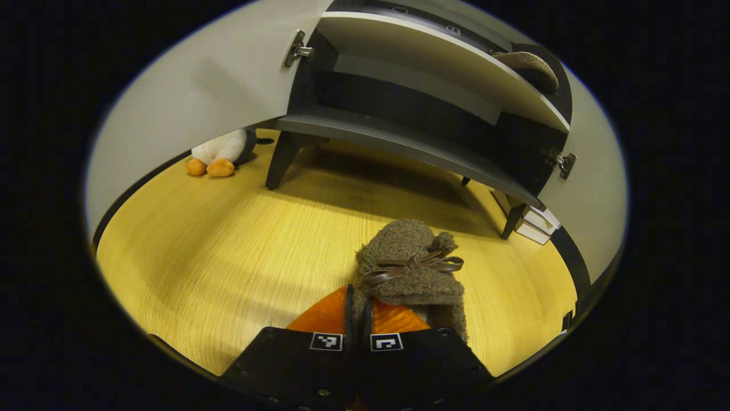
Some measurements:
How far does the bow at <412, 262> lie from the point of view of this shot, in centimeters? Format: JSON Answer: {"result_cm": 12.0}
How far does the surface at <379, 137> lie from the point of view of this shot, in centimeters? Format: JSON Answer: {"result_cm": 21.9}
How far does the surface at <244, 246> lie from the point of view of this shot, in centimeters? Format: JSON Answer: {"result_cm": 17.6}
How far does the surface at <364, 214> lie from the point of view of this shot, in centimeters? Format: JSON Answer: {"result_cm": 28.4}
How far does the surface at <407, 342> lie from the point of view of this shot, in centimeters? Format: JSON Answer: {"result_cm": 6.0}
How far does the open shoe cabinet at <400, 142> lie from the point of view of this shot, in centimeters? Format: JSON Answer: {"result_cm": 21.9}
